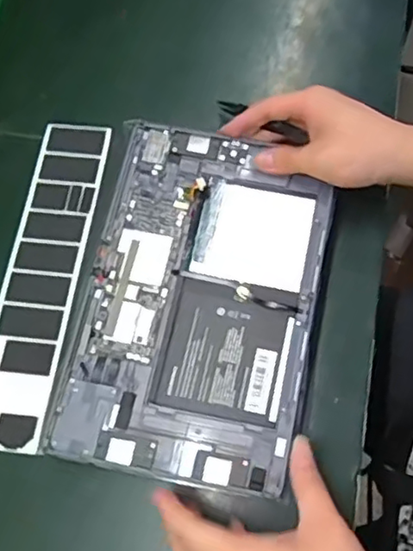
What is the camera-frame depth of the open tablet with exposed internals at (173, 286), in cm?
44.4
